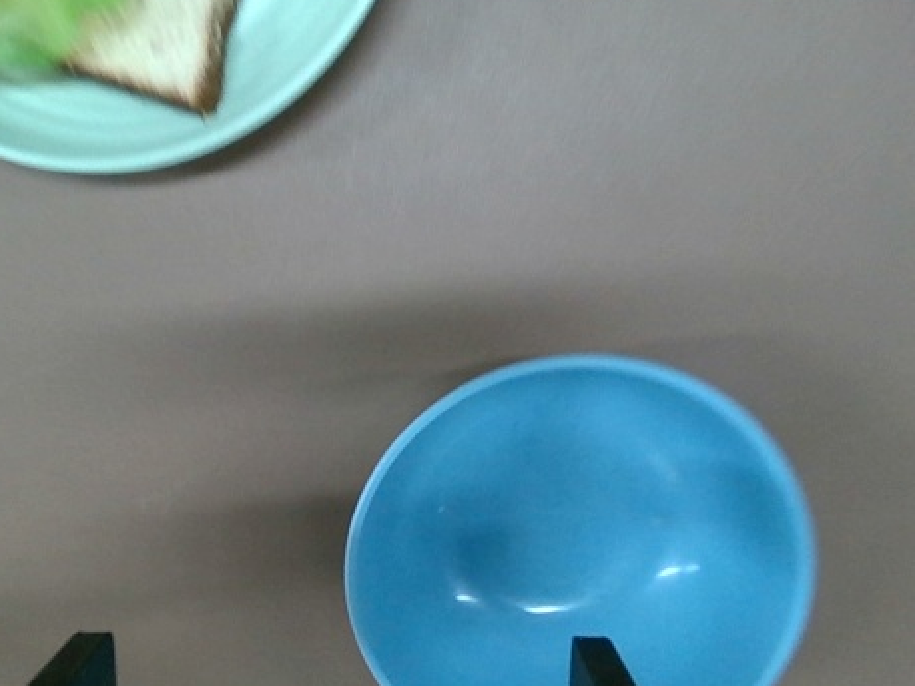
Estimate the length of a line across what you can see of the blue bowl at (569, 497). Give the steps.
True size ≈ 13.4 cm
Edges: (354, 634), (800, 489)
Size in pixels = √((800 - 354)² + (634 - 489)²) = 469 px
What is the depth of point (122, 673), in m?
0.298
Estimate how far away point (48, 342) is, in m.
0.273
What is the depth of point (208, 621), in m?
0.292
